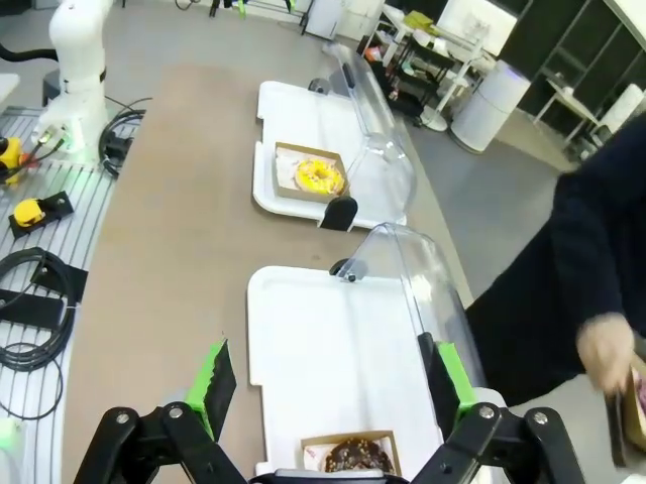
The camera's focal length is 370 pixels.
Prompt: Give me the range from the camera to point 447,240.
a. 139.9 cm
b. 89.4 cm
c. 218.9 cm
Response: c

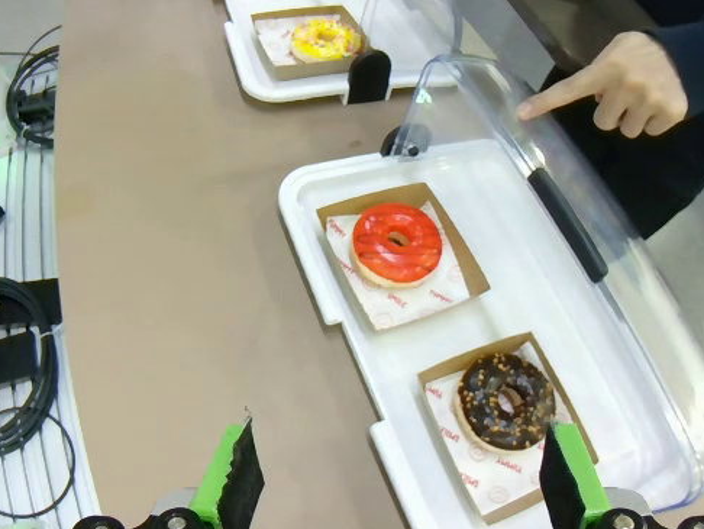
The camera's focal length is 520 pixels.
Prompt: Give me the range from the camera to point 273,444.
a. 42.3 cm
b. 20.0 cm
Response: a

